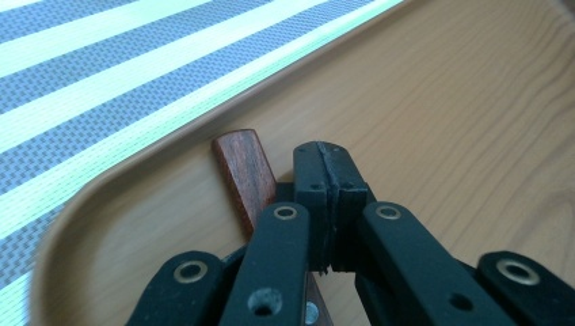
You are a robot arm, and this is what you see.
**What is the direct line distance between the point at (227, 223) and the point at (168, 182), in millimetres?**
23 millimetres.

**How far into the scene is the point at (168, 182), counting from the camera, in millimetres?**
95 millimetres.

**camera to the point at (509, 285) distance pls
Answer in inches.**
2.1 inches.

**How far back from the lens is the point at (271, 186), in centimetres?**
8.9 centimetres.

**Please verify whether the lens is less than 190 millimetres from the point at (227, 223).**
Yes.

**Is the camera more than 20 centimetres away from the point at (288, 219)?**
No.

